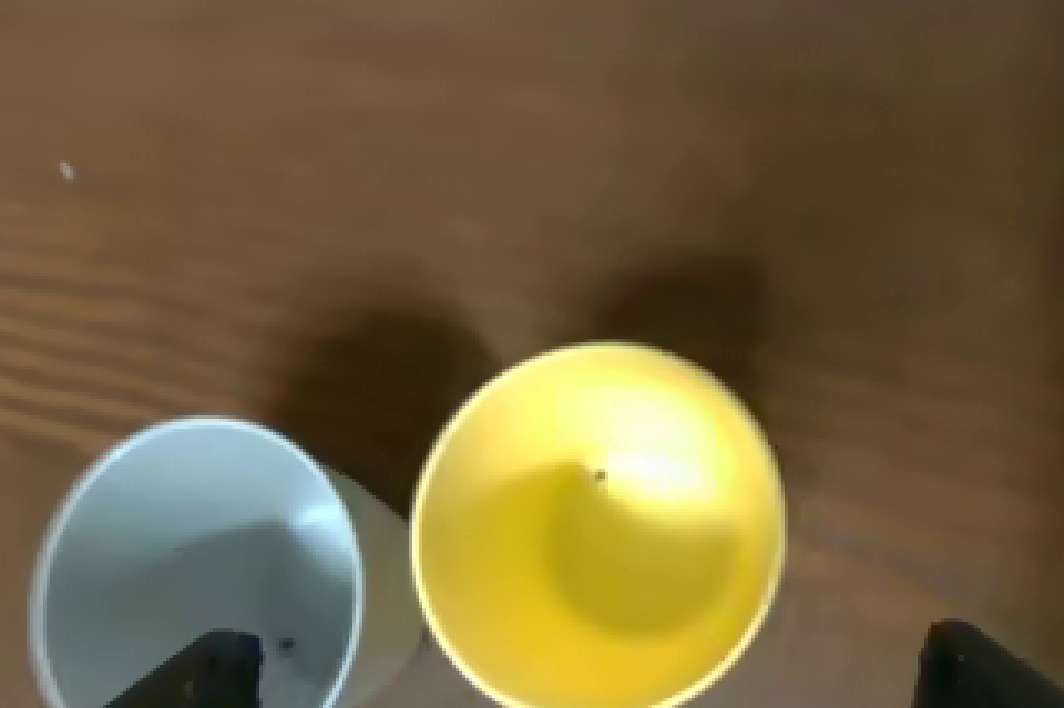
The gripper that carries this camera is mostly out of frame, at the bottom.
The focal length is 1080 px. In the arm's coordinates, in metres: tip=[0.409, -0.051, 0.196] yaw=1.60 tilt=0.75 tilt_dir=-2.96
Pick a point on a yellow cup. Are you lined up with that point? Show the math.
Yellow cup: at (603, 493)
Where the gripper would land, going straight down: (663, 639)
Error right in the image ≈ -0.017 m
Error up in the image ≈ 0.039 m
Image right, in the arm's axes = (cos(yaw), sin(yaw)) = (cos(1.60), sin(1.60)) = (-0.029, 1.000)
Image up, in the arm's axes = (-sin(yaw), cos(yaw)) = (-1.000, -0.029)
Move = error right × image right + error up × image up = -0.017 × (-0.029, 1.000) + 0.039 × (-1.000, -0.029) = (-0.039, -0.018) m
Target = tip + move = (0.409, -0.051) + (-0.039, -0.018) = (0.370, -0.069) m
Distance to move = √((-0.039)² + (-0.018)²) = 0.043 m
Lined up (within 0.02 m)? 0.043 ≥ 0.02, so no
